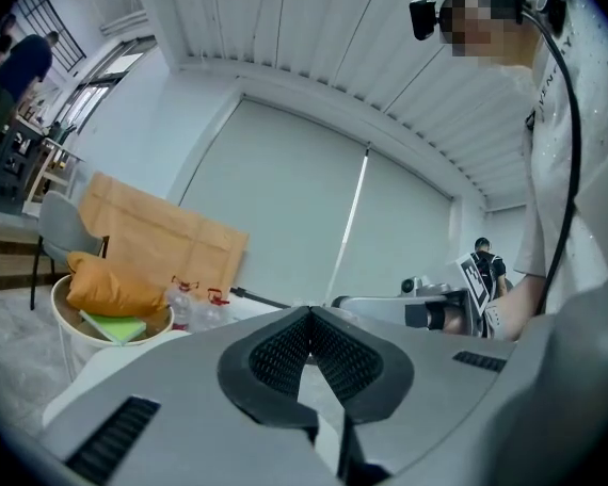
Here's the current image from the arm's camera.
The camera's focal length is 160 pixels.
* **distance from the surface at (178, 254) to the surface at (241, 269):** 60 centimetres.
* **depth at the surface at (409, 134):** 170 centimetres.
* **front-most of the surface at (294, 205), the surface at (178, 254):** The surface at (178, 254).
* **the surface at (206, 253) range from camera:** 128 centimetres.
* **the surface at (241, 269) camera depth:** 156 centimetres.
